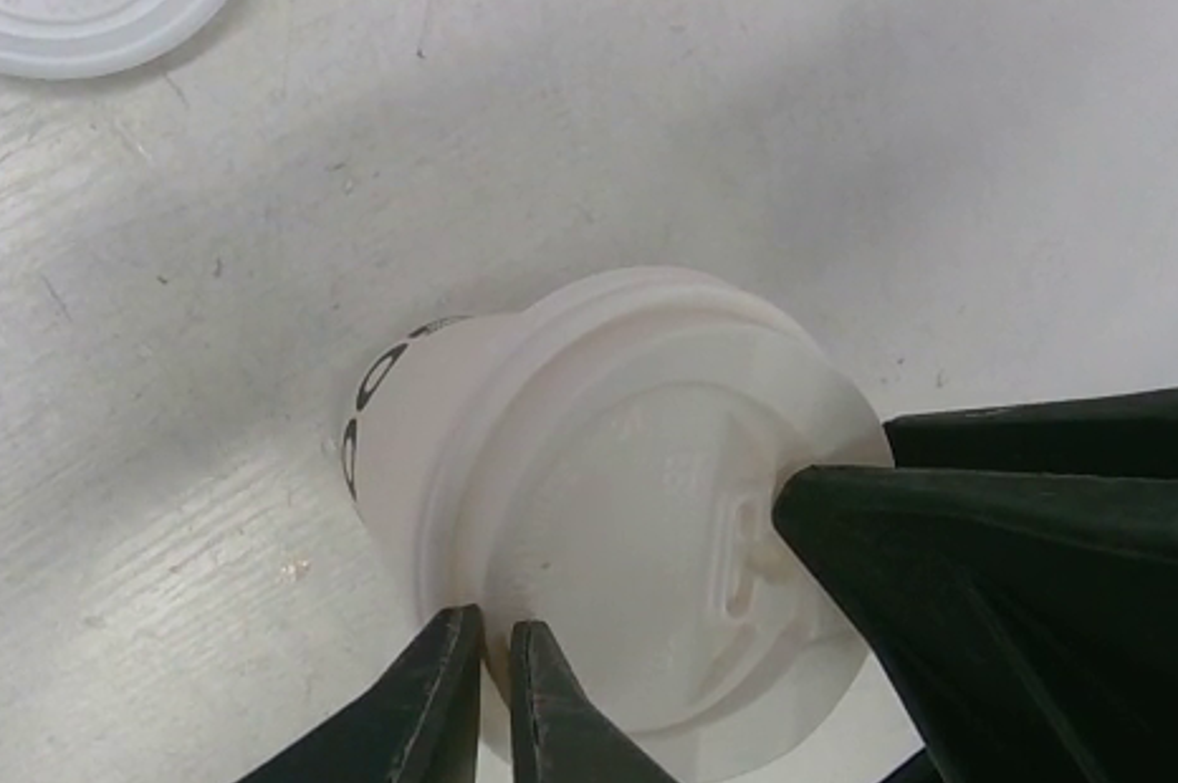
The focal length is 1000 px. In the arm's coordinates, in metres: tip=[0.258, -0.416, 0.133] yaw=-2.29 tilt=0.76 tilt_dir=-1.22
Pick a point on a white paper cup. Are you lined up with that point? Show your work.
White paper cup: at (572, 460)
Going straight down, the gripper lands at: (317, 487)
Offset right in the image: about 0.012 m
Offset up in the image: about 0.026 m
Image right, in the arm's axes = (cos(yaw), sin(yaw)) = (cos(-2.29), sin(-2.29)) = (-0.659, -0.752)
Image up, in the arm's axes = (-sin(yaw), cos(yaw)) = (0.752, -0.659)
Move = offset right * image right + offset up * image up = 0.012 * (-0.659, -0.752) + 0.026 * (0.752, -0.659) = (0.012, -0.026) m
Goal = tip + move = (0.258, -0.416) + (0.012, -0.026) = (0.270, -0.442) m
Distance to move = sqrt(0.012^2 + (-0.026)^2) = 0.029 m
Lined up (within 0.02 m)? 0.029 >= 0.02, so no
